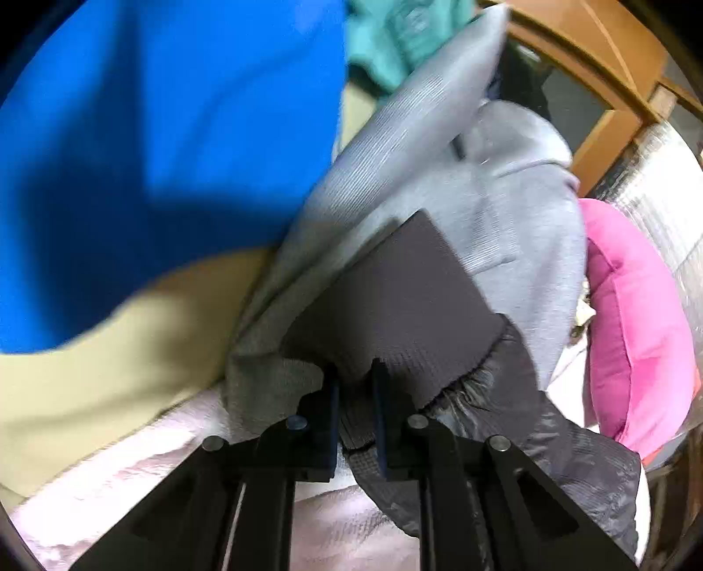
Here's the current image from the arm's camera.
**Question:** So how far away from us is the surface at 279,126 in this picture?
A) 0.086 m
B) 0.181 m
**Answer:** A) 0.086 m

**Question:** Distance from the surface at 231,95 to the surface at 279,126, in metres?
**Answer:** 0.026 m.

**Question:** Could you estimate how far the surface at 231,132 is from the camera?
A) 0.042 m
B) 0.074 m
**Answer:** B) 0.074 m

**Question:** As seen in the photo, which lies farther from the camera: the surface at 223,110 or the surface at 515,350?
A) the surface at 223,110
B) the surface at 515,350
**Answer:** B) the surface at 515,350

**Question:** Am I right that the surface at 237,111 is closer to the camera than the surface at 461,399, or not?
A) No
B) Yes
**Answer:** B) Yes

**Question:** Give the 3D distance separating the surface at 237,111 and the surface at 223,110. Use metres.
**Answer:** 0.006 m.

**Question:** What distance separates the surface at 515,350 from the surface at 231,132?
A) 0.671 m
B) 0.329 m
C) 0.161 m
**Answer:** C) 0.161 m

